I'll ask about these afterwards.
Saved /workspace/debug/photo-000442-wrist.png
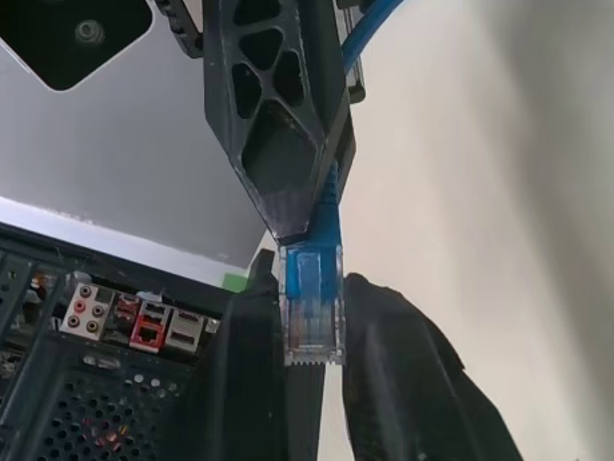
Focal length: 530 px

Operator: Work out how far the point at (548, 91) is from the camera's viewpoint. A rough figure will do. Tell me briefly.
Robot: 21 centimetres or so.
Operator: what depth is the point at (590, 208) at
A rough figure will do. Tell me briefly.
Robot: That's 17 centimetres.
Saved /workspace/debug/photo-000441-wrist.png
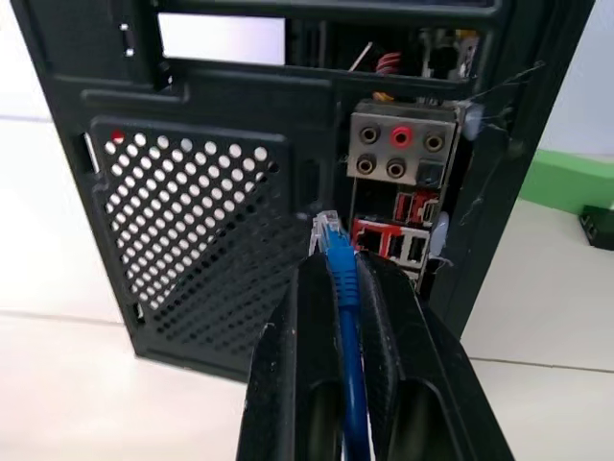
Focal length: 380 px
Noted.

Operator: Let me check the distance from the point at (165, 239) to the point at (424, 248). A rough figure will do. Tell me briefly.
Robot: I'd say 12 centimetres.
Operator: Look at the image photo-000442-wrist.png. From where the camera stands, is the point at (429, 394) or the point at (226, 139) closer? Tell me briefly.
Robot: The point at (429, 394) is nearer the lens.
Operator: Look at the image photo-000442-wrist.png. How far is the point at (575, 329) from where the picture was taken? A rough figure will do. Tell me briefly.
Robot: Close to 16 centimetres.
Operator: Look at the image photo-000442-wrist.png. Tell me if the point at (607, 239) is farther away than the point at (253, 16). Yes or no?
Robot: Yes.
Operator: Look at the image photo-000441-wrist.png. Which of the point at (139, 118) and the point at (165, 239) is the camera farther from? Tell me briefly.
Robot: The more distant is the point at (165, 239).
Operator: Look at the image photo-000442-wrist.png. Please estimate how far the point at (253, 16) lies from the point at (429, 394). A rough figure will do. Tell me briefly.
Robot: About 7 centimetres, straight-line.
